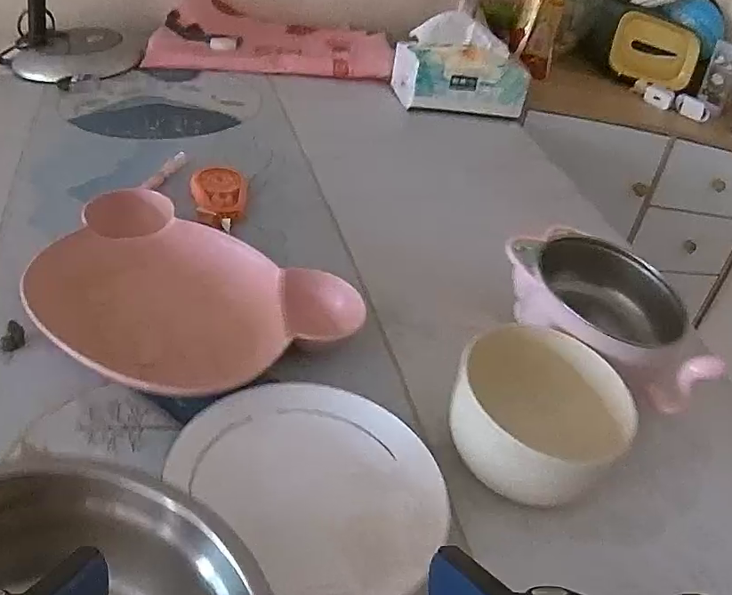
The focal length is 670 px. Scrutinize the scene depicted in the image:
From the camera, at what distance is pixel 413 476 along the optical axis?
37.4cm

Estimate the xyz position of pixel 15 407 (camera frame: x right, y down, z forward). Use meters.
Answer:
(-0.210, 0.062, 0.358)

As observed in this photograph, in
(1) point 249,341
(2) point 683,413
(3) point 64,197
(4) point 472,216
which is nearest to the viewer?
(1) point 249,341

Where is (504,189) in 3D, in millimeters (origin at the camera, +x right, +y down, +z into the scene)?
(149, -116, 697)

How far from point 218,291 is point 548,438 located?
0.244 meters

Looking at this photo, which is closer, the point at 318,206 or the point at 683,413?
the point at 683,413

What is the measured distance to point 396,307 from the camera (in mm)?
501

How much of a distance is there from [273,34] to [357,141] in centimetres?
37.2

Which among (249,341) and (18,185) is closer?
(249,341)

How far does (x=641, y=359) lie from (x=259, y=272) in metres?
0.266

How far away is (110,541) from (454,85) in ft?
2.274

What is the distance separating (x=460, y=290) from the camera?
21.06 inches

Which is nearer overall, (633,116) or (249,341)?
(249,341)

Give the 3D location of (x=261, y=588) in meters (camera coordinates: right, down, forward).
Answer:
(-0.041, 0.119, 0.253)

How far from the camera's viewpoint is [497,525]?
0.364 m

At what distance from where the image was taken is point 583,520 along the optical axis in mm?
376

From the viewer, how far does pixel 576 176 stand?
0.973 meters

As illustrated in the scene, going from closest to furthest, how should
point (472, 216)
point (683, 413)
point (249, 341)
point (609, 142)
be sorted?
point (249, 341)
point (683, 413)
point (472, 216)
point (609, 142)

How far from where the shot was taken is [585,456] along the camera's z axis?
1.268 ft

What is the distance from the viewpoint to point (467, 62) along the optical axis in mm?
800

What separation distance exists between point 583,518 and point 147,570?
0.257 metres

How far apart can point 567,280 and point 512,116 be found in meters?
0.424

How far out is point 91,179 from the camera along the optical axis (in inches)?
22.71
